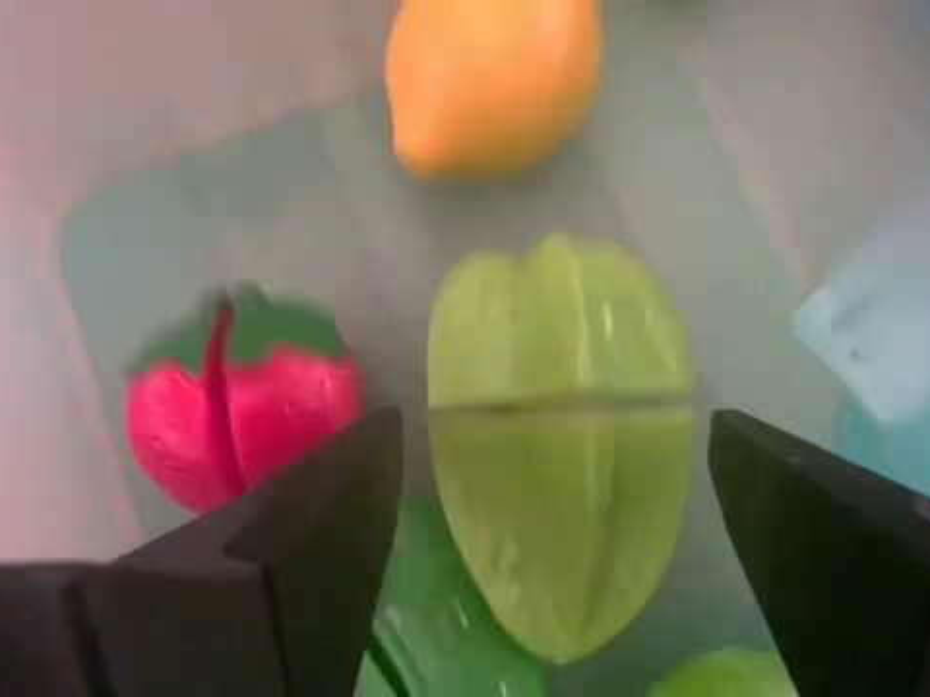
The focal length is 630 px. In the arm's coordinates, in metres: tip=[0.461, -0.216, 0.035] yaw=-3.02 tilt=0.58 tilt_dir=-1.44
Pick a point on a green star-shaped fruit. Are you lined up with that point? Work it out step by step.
Green star-shaped fruit: at (560, 436)
Going straight down, the gripper lands at: (549, 448)
Offset right in the image ≈ 0.002 m
Offset up in the image ≈ 0.002 m
Image right, in the arm's axes = (cos(yaw), sin(yaw)) = (cos(-3.02), sin(-3.02)) = (-0.993, -0.121)
Image up, in the arm's axes = (-sin(yaw), cos(yaw)) = (0.121, -0.993)
Move = offset right × image right + offset up × image up = 0.002 × (-0.993, -0.121) + 0.002 × (0.121, -0.993) = (-0.002, -0.002) m
New position = tip + move = (0.461, -0.216) + (-0.002, -0.002) = (0.459, -0.218) m
Distance to move = √((-0.002)² + (-0.002)²) = 0.003 m
Lined up (within 0.02 m)? 0.003 < 0.02, so yes
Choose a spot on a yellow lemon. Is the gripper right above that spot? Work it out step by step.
Yellow lemon: at (491, 78)
Going straight down, the gripper lands at: (549, 448)
Offset right in the image ≈ -0.010 m
Offset up in the image ≈ 0.070 m
Image right, in the arm's axes = (cos(yaw), sin(yaw)) = (cos(-3.02), sin(-3.02)) = (-0.993, -0.121)
Image up, in the arm's axes = (-sin(yaw), cos(yaw)) = (0.121, -0.993)
Move = offset right × image right + offset up × image up = -0.010 × (-0.993, -0.121) + 0.070 × (0.121, -0.993) = (0.018, -0.068) m
New position = tip + move = (0.461, -0.216) + (0.018, -0.068) = (0.479, -0.284) m
Distance to move = √(0.018² + (-0.068)²) = 0.070 m
Lined up (within 0.02 m)? 0.070 ≥ 0.02, so no
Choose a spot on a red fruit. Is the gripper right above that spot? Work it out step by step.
Red fruit: at (239, 419)
Going straight down, the gripper lands at: (549, 448)
Offset right in the image ≈ -0.053 m
Offset up in the image ≈ 0.004 m
Image right, in the arm's axes = (cos(yaw), sin(yaw)) = (cos(-3.02), sin(-3.02)) = (-0.993, -0.121)
Image up, in the arm's axes = (-sin(yaw), cos(yaw)) = (0.121, -0.993)
Move = offset right × image right + offset up × image up = -0.053 × (-0.993, -0.121) + 0.004 × (0.121, -0.993) = (0.053, 0.002) m
New position = tip + move = (0.461, -0.216) + (0.053, 0.002) = (0.514, -0.214) m
Distance to move = √(0.053² + 0.002²) = 0.053 m
Lined up (within 0.02 m)? 0.053 ≥ 0.02, so no
